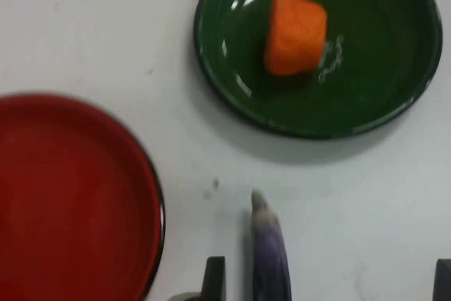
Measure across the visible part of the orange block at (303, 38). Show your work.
Actual span ~ 4.9 cm
Edge pixels: (268, 34), (325, 42)
Span in pixels = sqrt((325 - 268)**2 + (42 - 34)**2) = 58 px
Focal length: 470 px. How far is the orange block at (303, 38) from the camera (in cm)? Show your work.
Depth = focal length * actual span / span in pixels = 470 * 4.9 / 58 = 39.7 cm
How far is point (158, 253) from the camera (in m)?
0.363
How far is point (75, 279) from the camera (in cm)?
38.4
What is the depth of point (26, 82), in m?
0.454
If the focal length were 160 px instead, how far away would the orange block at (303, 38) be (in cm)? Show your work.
Depth = focal length * actual span / span in pixels = 160 * 4.9 / 58 = 13.5 cm
